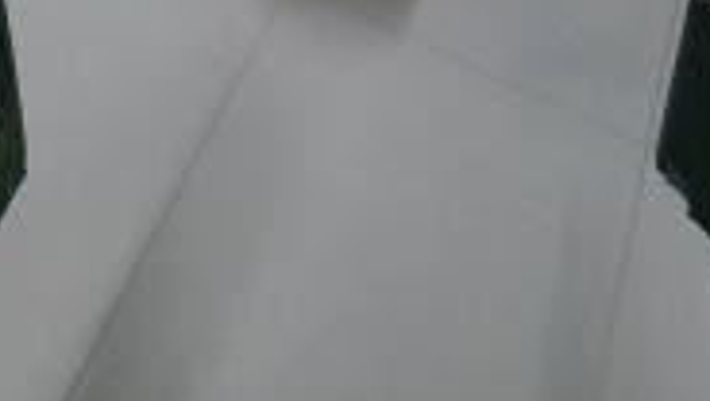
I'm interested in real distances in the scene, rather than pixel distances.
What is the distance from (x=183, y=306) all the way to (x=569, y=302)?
0.08m

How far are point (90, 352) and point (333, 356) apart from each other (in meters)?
0.04

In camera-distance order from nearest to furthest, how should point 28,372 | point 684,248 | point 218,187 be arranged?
point 28,372
point 218,187
point 684,248

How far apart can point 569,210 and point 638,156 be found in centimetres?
2.5

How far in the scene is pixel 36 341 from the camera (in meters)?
0.15

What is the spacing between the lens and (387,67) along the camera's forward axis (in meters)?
0.19

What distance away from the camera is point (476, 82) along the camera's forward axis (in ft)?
0.64

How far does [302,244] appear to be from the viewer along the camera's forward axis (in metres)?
0.17

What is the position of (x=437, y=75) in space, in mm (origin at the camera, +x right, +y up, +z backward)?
(19, 29, -194)

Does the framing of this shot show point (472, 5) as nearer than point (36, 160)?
No

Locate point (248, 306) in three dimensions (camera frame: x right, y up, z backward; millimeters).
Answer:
(-21, -20, -161)

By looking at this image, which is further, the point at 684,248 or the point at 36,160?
the point at 684,248

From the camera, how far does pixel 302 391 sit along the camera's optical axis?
158 mm

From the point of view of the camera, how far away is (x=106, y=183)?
0.534 feet

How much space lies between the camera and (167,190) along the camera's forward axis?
0.17 meters

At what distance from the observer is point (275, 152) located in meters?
0.18

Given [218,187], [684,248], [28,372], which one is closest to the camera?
[28,372]

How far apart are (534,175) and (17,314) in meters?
0.11

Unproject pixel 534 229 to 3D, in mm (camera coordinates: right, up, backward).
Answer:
(38, -6, -185)

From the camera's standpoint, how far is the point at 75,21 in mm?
175

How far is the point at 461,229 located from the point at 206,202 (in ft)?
0.18

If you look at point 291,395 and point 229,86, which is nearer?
point 291,395

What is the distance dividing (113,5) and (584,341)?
12.2 cm
